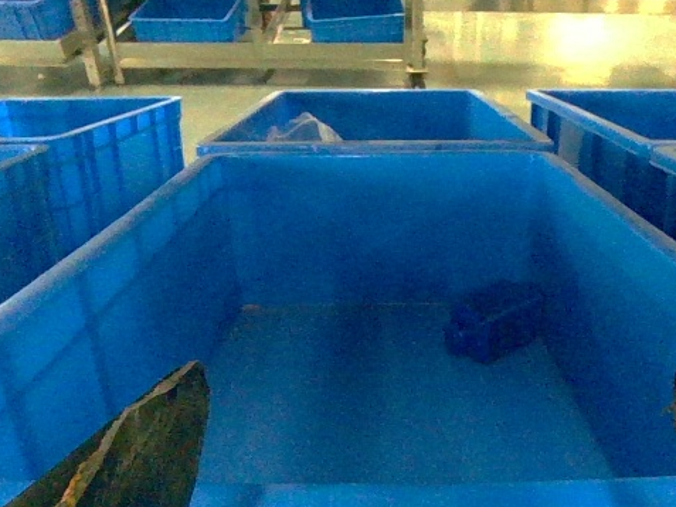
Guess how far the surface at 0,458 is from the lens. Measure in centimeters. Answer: Somewhere near 23.4cm.
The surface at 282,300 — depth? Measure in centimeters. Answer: Somewhere near 58.8cm.
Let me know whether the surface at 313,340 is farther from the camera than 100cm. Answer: No.
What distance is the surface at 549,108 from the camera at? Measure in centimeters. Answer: Close to 83.5cm.
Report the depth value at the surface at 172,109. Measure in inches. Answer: 38.5in.
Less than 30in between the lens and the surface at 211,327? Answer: Yes.
